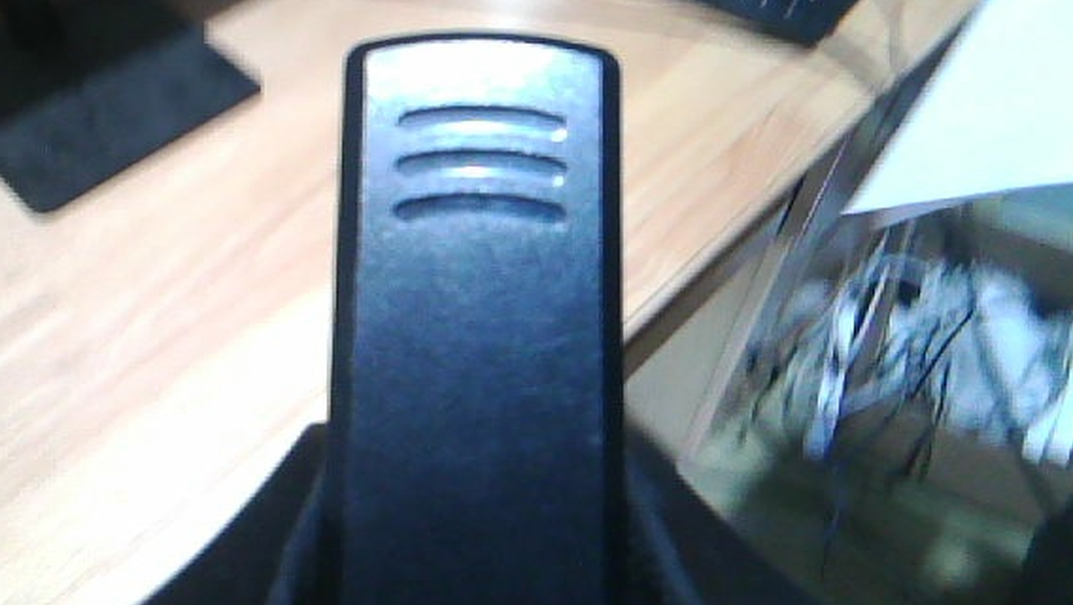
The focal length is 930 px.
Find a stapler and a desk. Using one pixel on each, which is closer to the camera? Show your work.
Stapler: pixel (475, 352), depth: about 9.6 cm
Desk: pixel (95, 352), depth: about 51.0 cm
Comparison: 9.6 < 51.0
Closer to the camera: stapler
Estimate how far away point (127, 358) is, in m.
0.506
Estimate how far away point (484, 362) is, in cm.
9.6
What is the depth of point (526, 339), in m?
0.097
